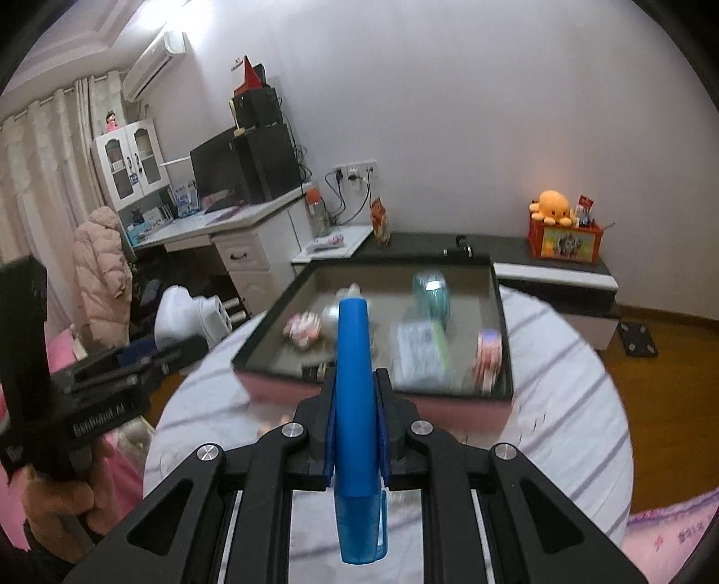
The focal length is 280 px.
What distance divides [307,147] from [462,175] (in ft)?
2.695

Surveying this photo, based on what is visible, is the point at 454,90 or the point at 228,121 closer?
the point at 454,90

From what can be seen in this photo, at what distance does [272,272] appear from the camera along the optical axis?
3.995 feet

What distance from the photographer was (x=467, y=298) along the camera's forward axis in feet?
1.228

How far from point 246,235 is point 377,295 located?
2.951ft

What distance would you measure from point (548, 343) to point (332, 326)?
268 millimetres

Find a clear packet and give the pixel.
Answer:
(420, 348)

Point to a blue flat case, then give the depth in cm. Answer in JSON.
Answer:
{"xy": [354, 395], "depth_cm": 9.4}

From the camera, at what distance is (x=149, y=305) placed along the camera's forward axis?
151.5 cm

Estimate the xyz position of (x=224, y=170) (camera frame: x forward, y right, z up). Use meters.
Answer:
(1.376, -0.776, 0.820)

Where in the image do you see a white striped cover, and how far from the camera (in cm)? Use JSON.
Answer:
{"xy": [561, 404], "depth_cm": 20.8}

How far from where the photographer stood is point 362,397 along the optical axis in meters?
0.094

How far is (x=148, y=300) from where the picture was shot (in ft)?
4.914

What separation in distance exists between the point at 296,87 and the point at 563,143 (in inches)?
52.37

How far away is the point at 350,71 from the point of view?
0.959m

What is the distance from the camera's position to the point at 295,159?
130.4 centimetres

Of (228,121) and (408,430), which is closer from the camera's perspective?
(408,430)

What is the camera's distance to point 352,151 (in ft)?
4.069

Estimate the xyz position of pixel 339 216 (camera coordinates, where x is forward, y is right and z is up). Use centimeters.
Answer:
(149.0, -7.9, 50.9)

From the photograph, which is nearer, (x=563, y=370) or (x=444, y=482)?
(x=444, y=482)

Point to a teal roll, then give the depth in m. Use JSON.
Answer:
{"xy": [431, 292], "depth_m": 0.323}
